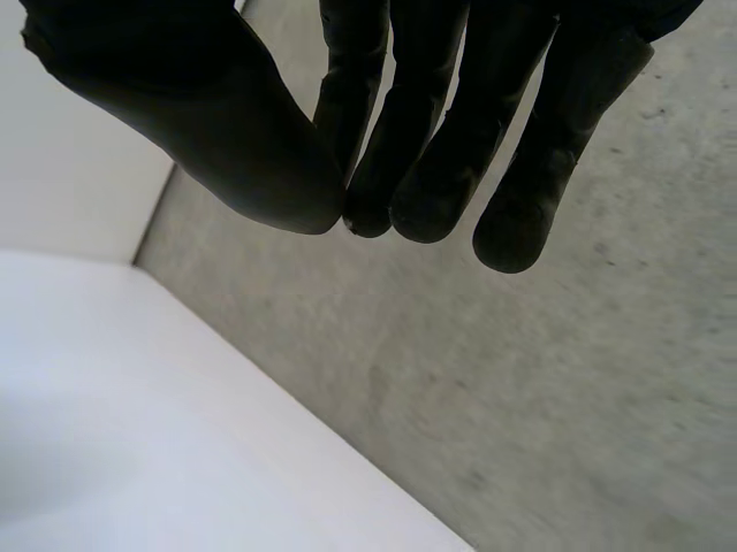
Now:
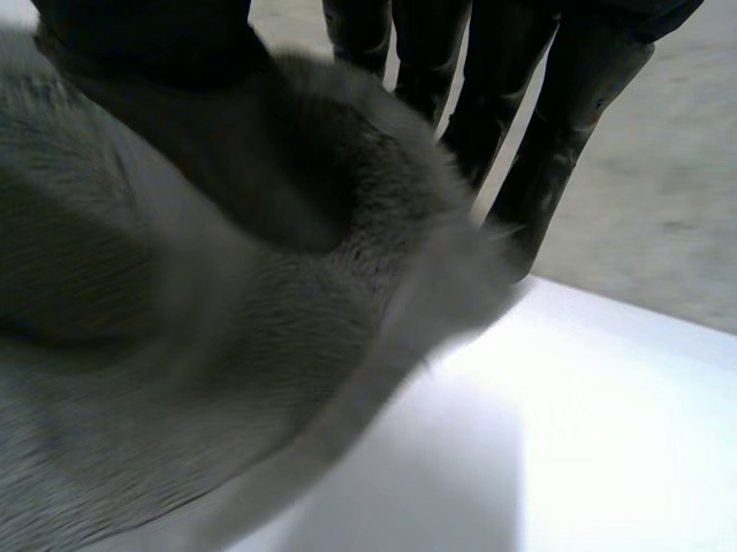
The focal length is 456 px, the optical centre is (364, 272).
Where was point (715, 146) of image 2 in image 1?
[712, 511]
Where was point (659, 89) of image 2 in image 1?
[657, 426]
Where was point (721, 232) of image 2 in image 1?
out of view
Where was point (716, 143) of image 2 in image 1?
[714, 508]
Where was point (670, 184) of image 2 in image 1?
[657, 531]
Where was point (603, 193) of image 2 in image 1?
[584, 510]
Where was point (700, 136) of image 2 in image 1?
[696, 493]
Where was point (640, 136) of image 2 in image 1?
[632, 466]
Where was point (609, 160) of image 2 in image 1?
[595, 477]
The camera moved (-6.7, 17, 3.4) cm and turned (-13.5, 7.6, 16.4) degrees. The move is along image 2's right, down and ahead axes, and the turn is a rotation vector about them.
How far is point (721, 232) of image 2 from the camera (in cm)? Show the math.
Same point in image 1: out of view, so can't triangulate
Depth ≈ 52.5 cm
